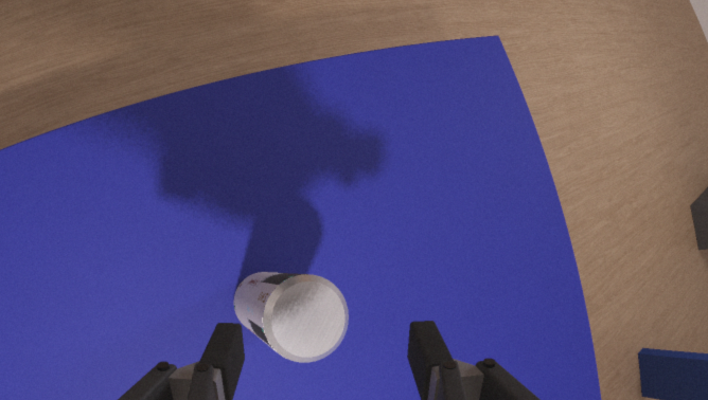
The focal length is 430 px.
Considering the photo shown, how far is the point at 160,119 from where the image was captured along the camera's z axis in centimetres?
35.0

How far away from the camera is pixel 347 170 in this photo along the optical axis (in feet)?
1.36

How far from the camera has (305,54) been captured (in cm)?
123.1

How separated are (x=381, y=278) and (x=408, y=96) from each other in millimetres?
196

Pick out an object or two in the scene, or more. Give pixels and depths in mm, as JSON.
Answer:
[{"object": "can", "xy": [293, 313], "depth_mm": 239}]

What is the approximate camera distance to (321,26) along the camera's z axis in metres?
1.27

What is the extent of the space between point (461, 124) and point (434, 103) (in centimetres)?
4.2

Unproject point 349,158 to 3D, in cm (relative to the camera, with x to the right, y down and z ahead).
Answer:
(-0.5, -4.1, 41.7)

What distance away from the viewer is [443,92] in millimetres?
478

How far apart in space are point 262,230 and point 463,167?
0.23 metres

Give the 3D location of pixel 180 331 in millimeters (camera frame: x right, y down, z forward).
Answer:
(-145, 111, 331)

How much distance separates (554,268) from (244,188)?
1.297ft

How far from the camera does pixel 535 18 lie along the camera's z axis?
5.633 ft

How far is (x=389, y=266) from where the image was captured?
417 millimetres

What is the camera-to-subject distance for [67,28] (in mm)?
955
